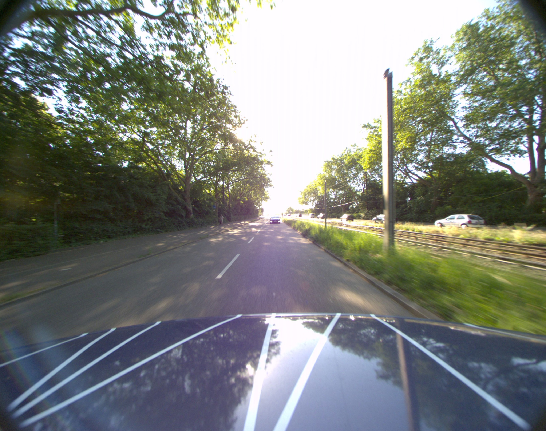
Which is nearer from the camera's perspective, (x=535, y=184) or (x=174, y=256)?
(x=174, y=256)

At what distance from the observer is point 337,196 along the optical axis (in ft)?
212

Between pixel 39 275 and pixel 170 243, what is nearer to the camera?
pixel 39 275

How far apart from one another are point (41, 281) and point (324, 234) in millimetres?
10356

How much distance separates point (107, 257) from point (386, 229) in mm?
10652

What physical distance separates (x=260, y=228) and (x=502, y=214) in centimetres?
2509

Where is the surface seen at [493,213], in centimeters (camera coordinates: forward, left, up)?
(2001, -2291, 45)

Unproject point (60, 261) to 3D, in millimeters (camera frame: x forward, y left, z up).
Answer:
(7339, 8169, -1688)

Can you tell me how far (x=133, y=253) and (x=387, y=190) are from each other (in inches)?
414

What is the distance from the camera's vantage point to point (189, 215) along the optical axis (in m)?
22.6

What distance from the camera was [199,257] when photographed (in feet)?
26.8

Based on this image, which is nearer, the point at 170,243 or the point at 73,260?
the point at 73,260

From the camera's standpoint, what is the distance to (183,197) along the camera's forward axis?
22.3m

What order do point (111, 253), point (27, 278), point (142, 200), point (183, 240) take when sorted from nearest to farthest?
point (27, 278), point (111, 253), point (183, 240), point (142, 200)

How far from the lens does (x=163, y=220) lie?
1834cm

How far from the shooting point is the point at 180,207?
69.1 feet

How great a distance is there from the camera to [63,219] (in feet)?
38.3

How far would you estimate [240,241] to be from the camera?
12818 mm

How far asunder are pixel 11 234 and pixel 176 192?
14523 mm

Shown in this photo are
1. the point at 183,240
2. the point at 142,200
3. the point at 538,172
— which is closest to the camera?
the point at 183,240

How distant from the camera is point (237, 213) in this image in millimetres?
51158

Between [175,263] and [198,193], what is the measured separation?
60.5 ft

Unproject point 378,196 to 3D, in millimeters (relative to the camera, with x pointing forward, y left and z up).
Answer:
(38380, -20922, 4153)
